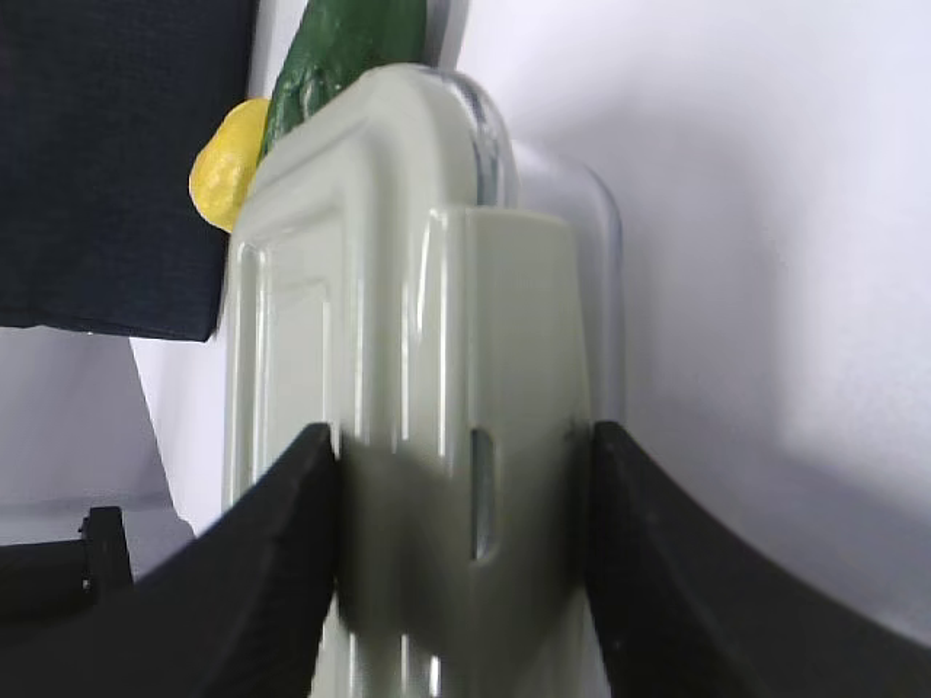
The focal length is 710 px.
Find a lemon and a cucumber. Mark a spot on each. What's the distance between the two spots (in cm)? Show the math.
Lemon: at (224, 166), depth ≈ 28.3 cm
Cucumber: at (346, 37), depth ≈ 21.1 cm
Difference across the image ≈ 6.4 cm
Depth difference = 28.3 - 21.1 = 7.2 cm
Straight-line distance = √(difference across the image² + depth difference²) = √(6.4² + 7.2²) = 9.6 cm
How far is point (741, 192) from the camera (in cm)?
12.8
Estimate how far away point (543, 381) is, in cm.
10.1
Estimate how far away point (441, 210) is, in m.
0.096
